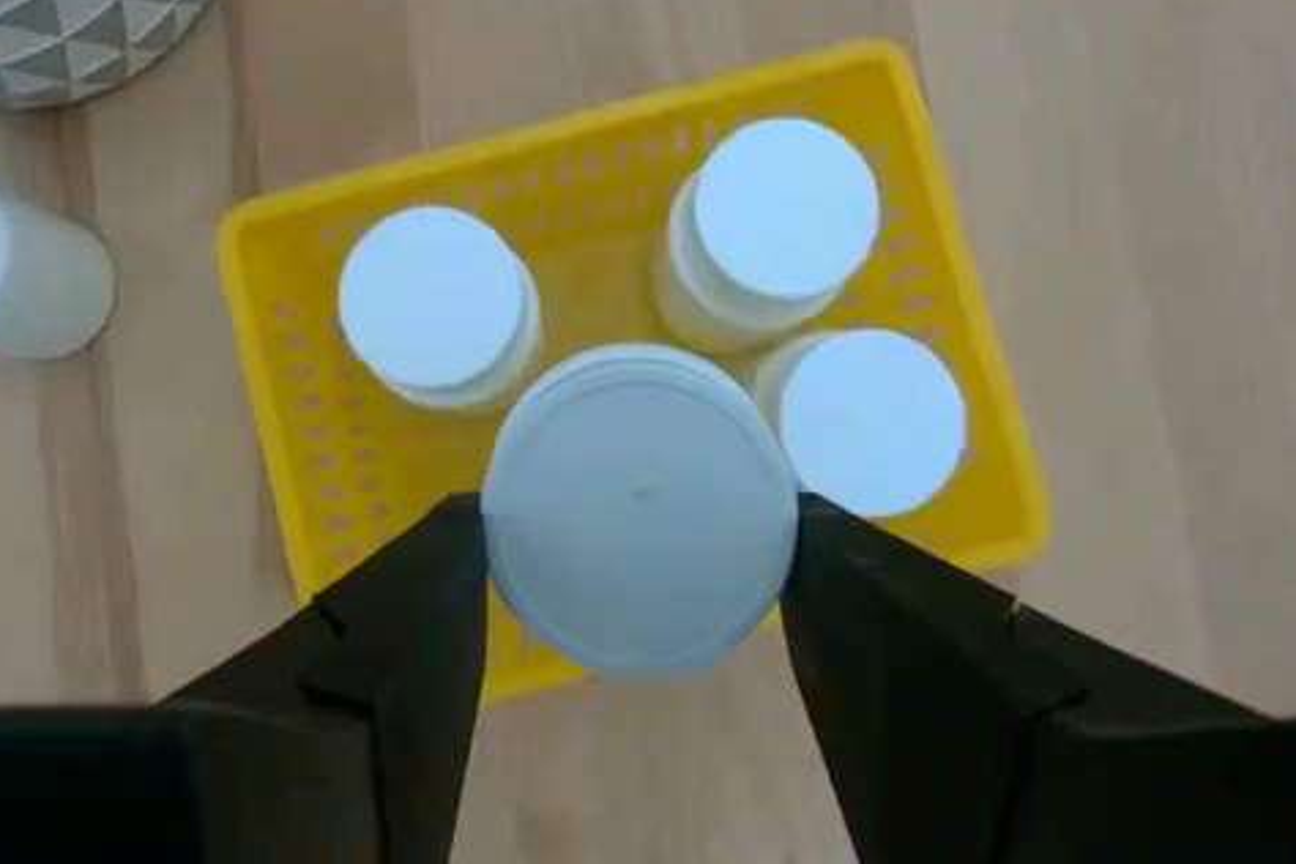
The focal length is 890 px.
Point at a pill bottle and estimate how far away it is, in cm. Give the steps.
Pixel: (641, 507)
Endpoints: (639, 345), (639, 673)
Size in the image = 673 - 345 = 328 px
True size ≈ 3.6 cm
Depth = focal length * true size / size in the image = 890 * 3.6 / 328 = 9.8 cm
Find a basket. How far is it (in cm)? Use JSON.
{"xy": [299, 466], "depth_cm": 18.5}
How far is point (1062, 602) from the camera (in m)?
0.23
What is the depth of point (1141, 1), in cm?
24.1
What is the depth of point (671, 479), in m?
0.10
